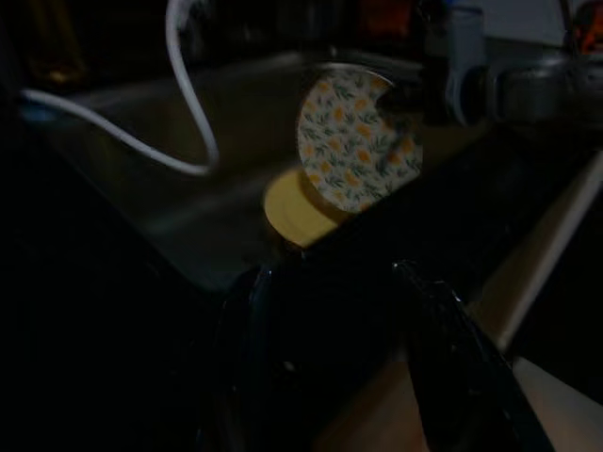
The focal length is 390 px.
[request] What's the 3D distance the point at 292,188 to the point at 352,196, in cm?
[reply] About 13.5 centimetres apart.
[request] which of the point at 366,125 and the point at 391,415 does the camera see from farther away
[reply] The more distant is the point at 366,125.
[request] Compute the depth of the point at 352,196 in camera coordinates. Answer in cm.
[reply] That's 53.3 centimetres.
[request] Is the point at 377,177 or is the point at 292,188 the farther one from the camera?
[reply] The point at 292,188, it's more distant.
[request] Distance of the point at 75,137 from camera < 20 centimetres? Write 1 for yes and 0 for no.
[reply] 0
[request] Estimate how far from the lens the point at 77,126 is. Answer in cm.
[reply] Depth: 42.2 centimetres.
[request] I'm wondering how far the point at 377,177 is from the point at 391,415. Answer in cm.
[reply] Around 37.1 centimetres, point to point.
